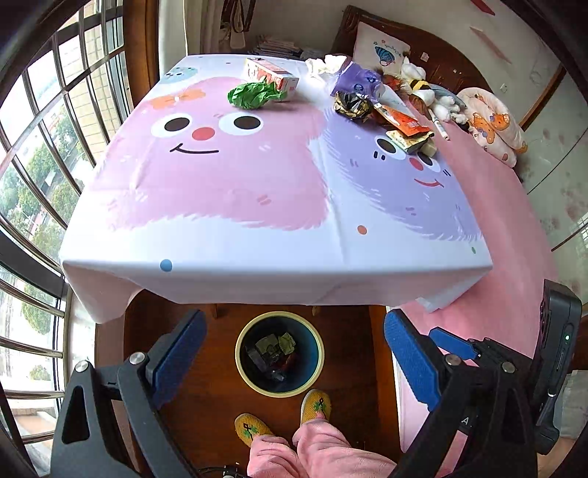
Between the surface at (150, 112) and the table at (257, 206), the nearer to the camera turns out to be the table at (257, 206).
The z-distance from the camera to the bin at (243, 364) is 21.2 inches.
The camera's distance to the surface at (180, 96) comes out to 12.4 inches.
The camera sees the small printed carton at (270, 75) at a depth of 12.4 inches.
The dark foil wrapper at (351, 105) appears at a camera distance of 13.0 inches.
